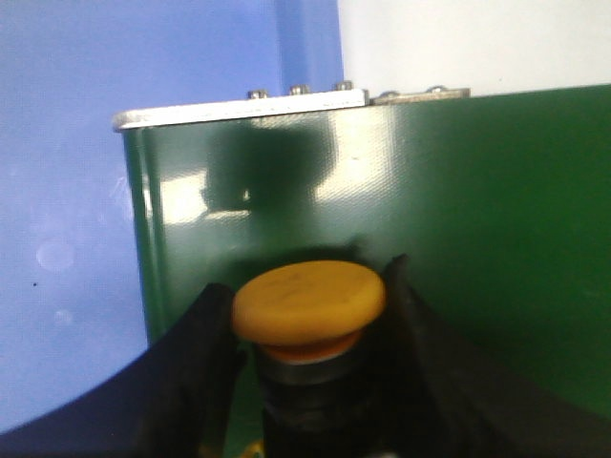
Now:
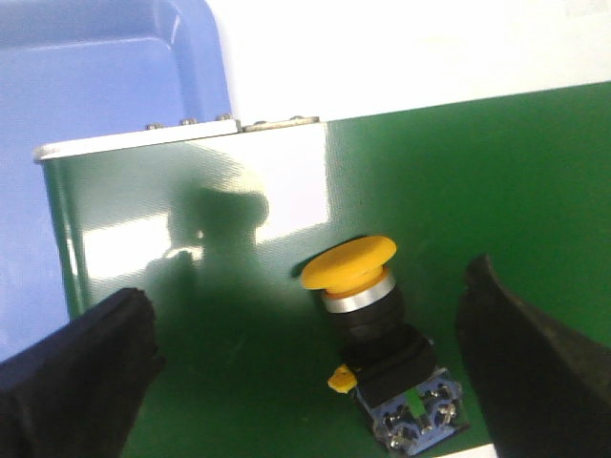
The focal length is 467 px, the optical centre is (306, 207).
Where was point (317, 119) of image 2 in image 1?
[466, 93]
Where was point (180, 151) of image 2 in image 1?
[288, 127]
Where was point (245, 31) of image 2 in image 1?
out of view
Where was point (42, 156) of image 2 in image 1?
[123, 124]
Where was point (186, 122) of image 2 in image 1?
[297, 90]
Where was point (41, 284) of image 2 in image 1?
[111, 265]
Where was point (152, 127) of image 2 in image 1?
[255, 95]
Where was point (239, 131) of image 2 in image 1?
[365, 104]
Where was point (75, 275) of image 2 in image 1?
[154, 271]
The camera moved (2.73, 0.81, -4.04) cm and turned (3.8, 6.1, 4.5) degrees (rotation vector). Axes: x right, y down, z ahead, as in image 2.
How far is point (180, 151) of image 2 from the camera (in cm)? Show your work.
Same point in image 1: (288, 127)
Lens distortion: small
With the camera's turn undone = (288, 127) rotated by (-3.8, -6.1, -4.5) degrees = (233, 162)
Disparity in x = 233 − 180 = 53 px
Pixels from centre = 233 − 306 = -73 px
Depth = (focal length × move right − pixels from centre × move ahead) ÷ disparity = (467 × 2.73 − (-73) × (-4.04)) ÷ 53 = (1274.91 − 294.92) ÷ 53 = 979.99 ÷ 53 = 18.5 cm
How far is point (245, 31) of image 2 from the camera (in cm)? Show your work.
Same point in image 1: out of view, so can't triangulate
Estimated depth ≈ 26.0 cm
